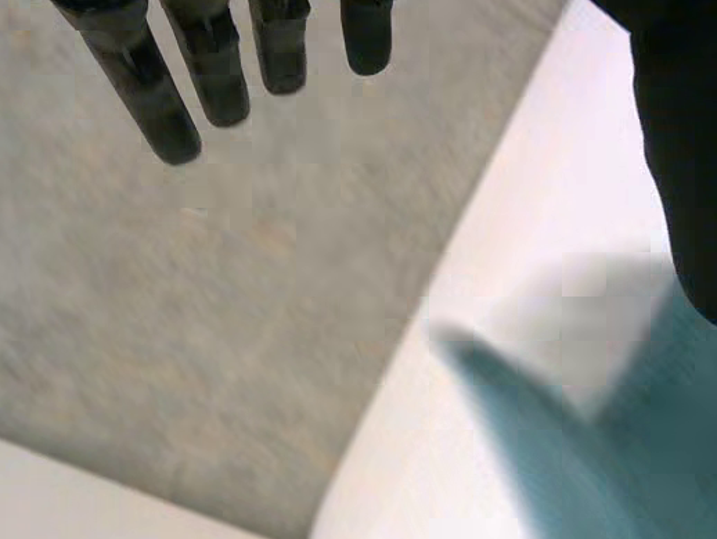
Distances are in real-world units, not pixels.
The distance of the point at <20, 225> from the point at <229, 212> is about 17.6 centimeters.
The distance of the point at <605, 164> from the point at <515, 489> is about 19.1 centimeters.
The distance of the point at <274, 305> from the point at <485, 63> is about 30.7 centimeters.
For the point at <605, 164> versus the point at <274, 305>, closer to the camera is the point at <605, 164>.
The camera's distance to the point at <361, 503> comes out to 43.3 centimeters.
